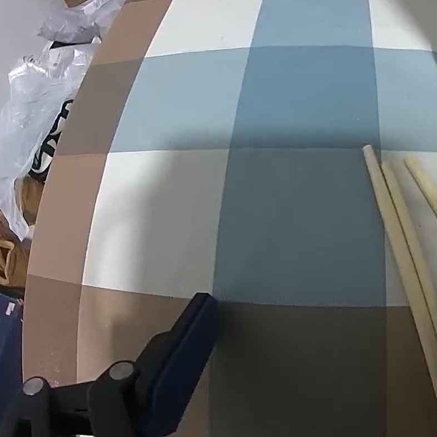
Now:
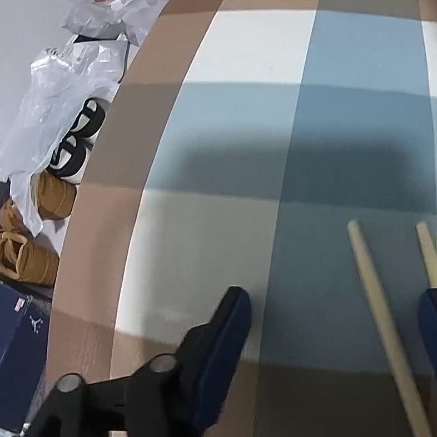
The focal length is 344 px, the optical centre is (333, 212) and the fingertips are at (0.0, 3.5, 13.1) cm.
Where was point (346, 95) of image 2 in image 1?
[293, 53]
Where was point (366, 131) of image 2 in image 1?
[311, 81]
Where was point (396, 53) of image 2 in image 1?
[341, 13]
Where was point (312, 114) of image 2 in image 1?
[261, 73]
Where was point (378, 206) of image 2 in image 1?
[325, 145]
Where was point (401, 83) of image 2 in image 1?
[345, 38]
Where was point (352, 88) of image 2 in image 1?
[299, 47]
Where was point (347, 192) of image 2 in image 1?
[294, 135]
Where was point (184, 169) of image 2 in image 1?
[143, 133]
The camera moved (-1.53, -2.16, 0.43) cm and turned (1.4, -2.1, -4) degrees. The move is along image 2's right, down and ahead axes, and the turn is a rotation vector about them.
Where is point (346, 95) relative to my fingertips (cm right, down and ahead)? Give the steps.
Same point in image 1: (293, 53)
Lens distortion: too large to triangulate
Estimated depth ≈ 15.7 cm
Right of the camera ≈ 0.6 cm
Down from the camera ≈ -5.6 cm
Offset = (right, down, depth) − fingertips = (0.6, -5.6, 15.7) − (0.0, 3.5, 13.1) = (0.6, -9.1, 2.6) cm
Is that point where the fingertips would close? no
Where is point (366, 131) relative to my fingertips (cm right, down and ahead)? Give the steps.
Same point in image 1: (311, 81)
Lens distortion: too large to triangulate
Estimated depth ≈ 14.9 cm
Right of the camera = (x − centre x) × depth ÷ focal length = (366 − 333) × 14.9 ÷ 344 = 1.4 cm
Down from the camera = (y − centre y) × depth ÷ focal length = (131 − 212) × 14.9 ÷ 344 = -3.5 cm
Offset = (right, down, depth) − fingertips = (1.4, -3.5, 14.9) − (0.0, 3.5, 13.1) = (1.4, -7.0, 1.8) cm
Is that point where the fingertips would close? no
